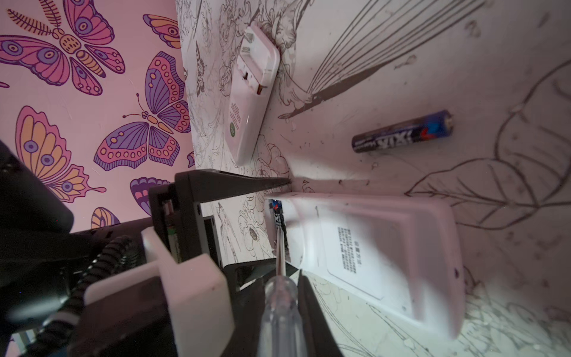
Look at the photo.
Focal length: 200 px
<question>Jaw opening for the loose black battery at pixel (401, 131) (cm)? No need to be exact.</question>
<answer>Around 1 centimetre across.</answer>
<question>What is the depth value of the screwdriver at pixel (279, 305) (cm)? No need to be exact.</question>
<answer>Somewhere near 7 centimetres.</answer>
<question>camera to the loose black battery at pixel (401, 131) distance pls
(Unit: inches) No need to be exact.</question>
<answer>4 inches from the camera.</answer>
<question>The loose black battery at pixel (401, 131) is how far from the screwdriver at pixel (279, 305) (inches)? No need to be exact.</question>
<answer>Looks like 3 inches.</answer>
